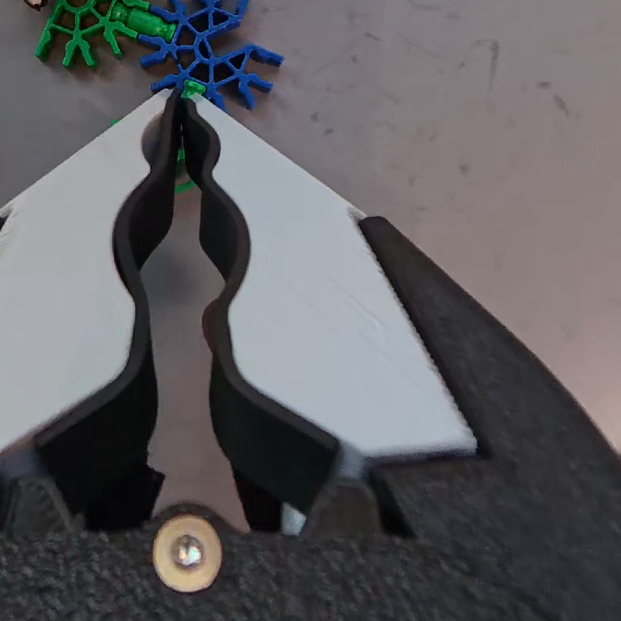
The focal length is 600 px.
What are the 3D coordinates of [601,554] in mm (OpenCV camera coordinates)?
(25, 20, 69)

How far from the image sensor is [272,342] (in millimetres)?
80

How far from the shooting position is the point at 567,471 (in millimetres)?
75

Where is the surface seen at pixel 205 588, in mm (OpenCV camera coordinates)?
(-10, 22, 57)

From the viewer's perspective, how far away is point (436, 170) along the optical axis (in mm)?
167

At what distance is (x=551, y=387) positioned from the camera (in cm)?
8.2

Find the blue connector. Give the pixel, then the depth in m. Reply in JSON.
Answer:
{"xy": [207, 42], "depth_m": 0.145}

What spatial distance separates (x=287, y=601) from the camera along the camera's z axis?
0.056m

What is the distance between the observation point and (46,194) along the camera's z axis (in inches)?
3.63

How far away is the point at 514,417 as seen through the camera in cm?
7.8

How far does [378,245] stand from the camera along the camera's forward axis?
0.096 metres
